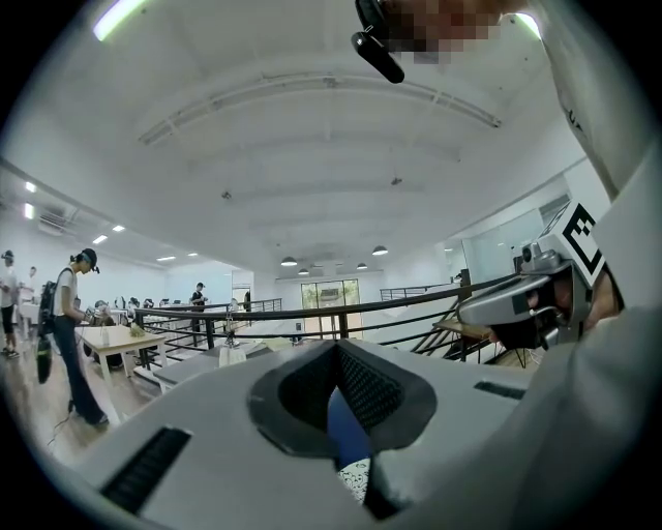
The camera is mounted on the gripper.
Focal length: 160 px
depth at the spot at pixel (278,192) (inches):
141.3
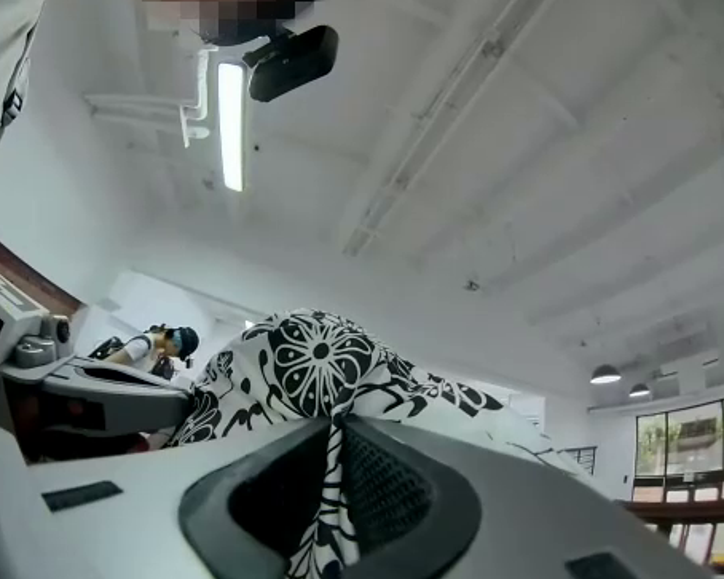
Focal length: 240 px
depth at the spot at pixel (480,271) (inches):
147.7
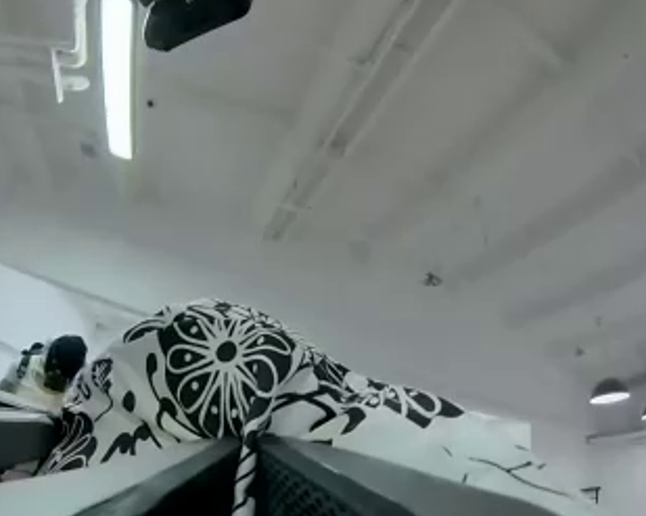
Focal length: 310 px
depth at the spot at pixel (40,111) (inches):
78.9
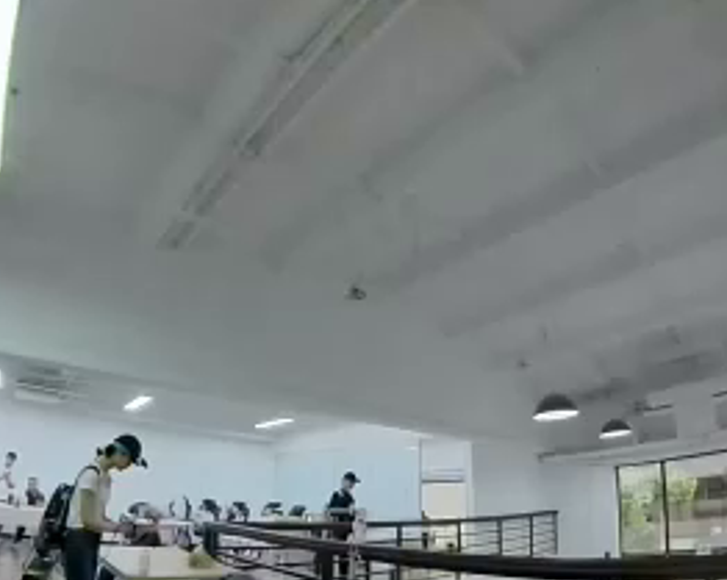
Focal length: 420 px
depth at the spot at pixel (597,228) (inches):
167.2
